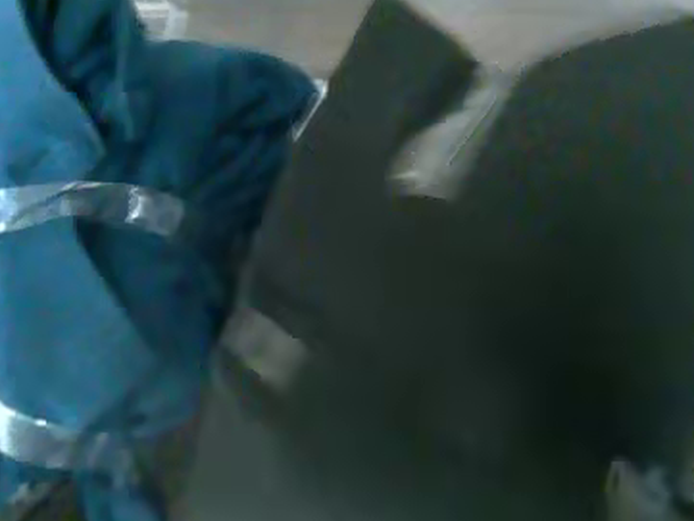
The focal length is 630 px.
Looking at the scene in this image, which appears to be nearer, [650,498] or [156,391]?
[650,498]

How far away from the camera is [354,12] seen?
223 mm

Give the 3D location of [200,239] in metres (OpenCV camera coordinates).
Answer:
(-0.045, -0.006, 0.189)

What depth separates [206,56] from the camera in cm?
18.9

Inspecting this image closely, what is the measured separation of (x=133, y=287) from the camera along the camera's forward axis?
17.9 cm

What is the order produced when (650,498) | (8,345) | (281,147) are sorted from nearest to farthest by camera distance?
(650,498) < (8,345) < (281,147)

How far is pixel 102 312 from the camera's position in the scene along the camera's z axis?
0.571 feet

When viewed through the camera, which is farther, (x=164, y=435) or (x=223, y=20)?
(x=223, y=20)

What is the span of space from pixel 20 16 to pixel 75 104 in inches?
1.08

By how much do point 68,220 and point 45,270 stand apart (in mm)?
16

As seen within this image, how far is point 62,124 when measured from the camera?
0.560 feet

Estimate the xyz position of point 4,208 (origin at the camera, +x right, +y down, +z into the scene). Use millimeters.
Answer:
(-99, -15, 176)

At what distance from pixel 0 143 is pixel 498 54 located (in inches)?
5.98

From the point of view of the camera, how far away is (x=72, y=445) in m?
0.182

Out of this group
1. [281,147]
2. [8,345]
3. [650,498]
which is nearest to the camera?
[650,498]

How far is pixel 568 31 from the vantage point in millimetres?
192

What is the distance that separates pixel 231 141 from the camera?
0.631 feet

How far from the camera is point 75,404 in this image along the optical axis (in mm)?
177

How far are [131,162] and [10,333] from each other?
0.197 feet

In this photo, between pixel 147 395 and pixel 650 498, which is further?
pixel 147 395

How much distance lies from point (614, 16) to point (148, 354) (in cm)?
16.8

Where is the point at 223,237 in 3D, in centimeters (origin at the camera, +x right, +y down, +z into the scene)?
(-3.8, -0.7, 19.3)

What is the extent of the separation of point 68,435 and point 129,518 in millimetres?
33
